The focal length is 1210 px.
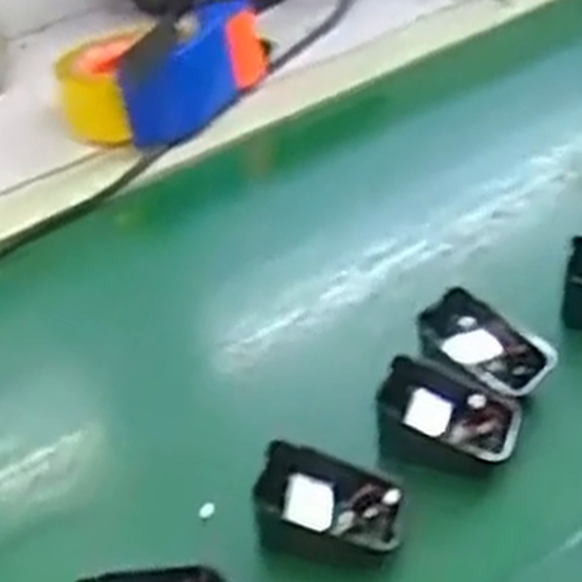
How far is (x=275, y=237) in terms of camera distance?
138.7 cm

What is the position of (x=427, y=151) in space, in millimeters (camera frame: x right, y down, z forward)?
(149, -153, 1314)

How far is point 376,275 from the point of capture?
4.752 feet

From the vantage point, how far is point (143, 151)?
853mm

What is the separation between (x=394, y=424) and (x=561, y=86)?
0.732 meters

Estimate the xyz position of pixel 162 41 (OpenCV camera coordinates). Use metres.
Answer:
(-0.093, -0.180, 0.859)

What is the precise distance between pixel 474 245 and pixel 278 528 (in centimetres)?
91.5

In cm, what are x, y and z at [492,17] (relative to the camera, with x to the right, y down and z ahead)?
(17.4, -23.6, 102.8)

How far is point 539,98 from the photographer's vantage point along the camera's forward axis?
1243mm

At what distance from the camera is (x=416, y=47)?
102.1 cm

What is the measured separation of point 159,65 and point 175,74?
0.053 ft

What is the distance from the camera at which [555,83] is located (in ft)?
4.025

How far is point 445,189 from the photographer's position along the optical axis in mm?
1361

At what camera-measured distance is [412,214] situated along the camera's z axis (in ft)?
4.537

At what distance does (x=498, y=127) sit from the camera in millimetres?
1280

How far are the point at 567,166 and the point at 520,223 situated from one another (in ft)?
0.334
